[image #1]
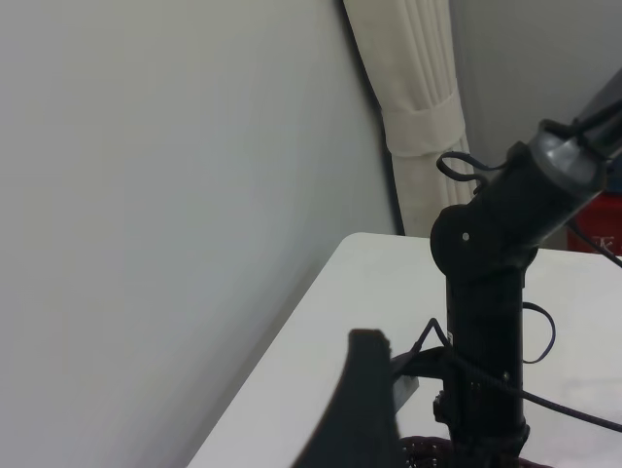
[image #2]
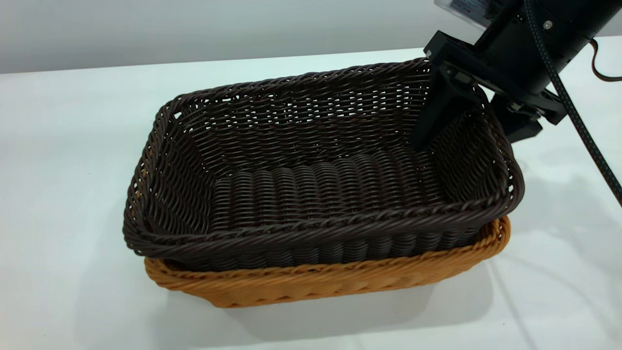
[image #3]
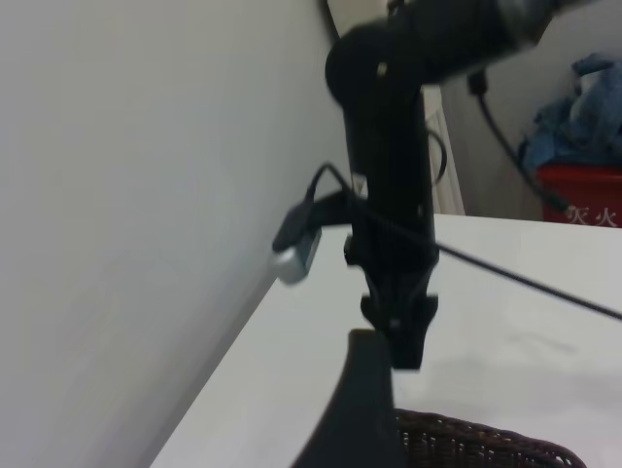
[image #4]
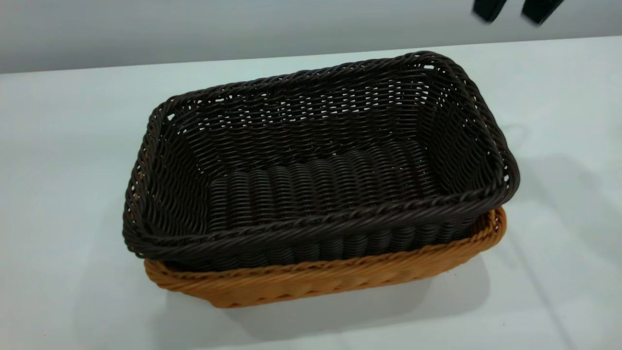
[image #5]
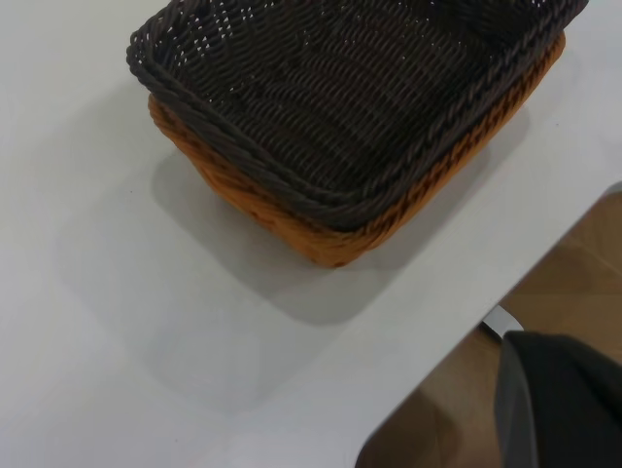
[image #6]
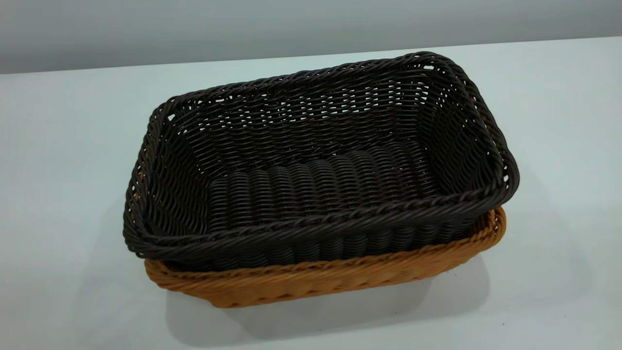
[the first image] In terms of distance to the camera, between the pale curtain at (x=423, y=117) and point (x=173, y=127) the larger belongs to the pale curtain at (x=423, y=117).
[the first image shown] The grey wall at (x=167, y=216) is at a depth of 69 centimetres.
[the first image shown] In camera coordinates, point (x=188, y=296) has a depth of 74 centimetres.
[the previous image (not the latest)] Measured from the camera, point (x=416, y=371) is 37 centimetres away.
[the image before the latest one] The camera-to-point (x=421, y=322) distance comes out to 38 centimetres.
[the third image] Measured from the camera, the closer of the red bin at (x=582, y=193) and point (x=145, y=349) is point (x=145, y=349).
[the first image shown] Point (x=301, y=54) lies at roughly 86 centimetres from the camera.
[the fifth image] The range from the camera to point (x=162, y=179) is 41 centimetres.
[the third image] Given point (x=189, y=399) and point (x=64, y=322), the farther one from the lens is point (x=189, y=399).
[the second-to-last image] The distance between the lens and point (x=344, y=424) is 35 centimetres.
